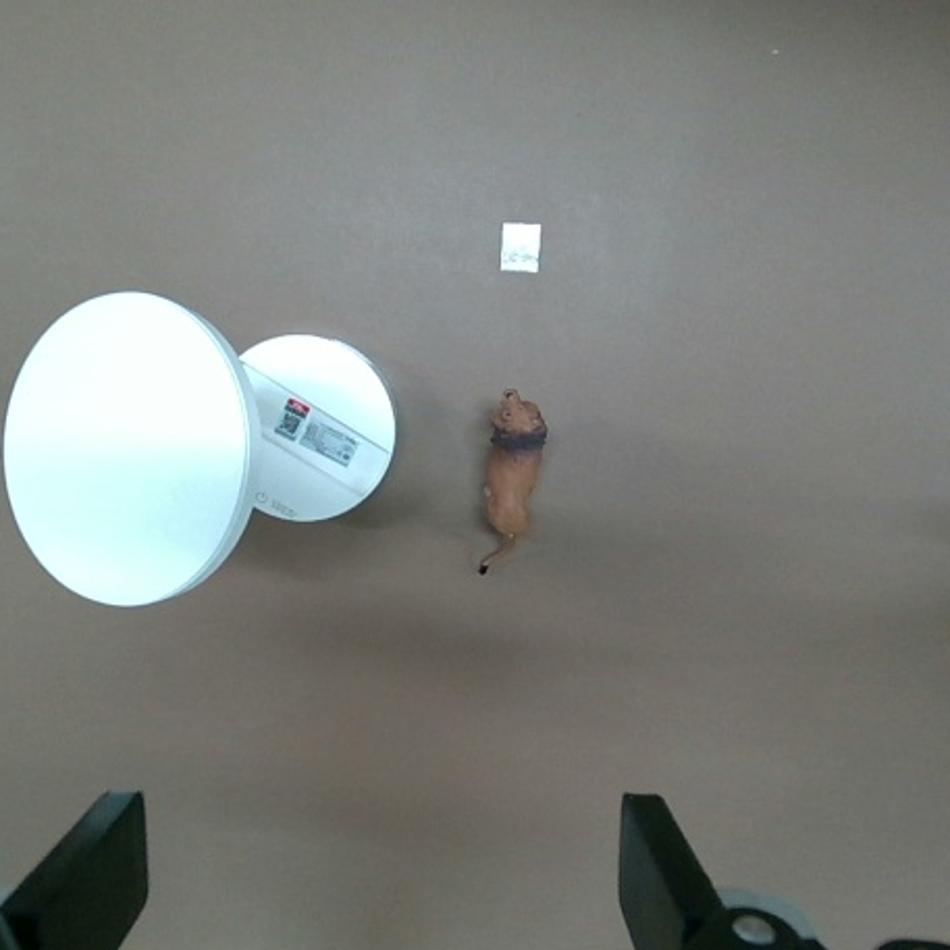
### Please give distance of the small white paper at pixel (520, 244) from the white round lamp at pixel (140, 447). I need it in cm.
30.8 centimeters

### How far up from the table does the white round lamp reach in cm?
25.7 centimeters

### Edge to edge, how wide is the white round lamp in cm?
9.8 centimeters

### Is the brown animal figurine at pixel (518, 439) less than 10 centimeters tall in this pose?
yep

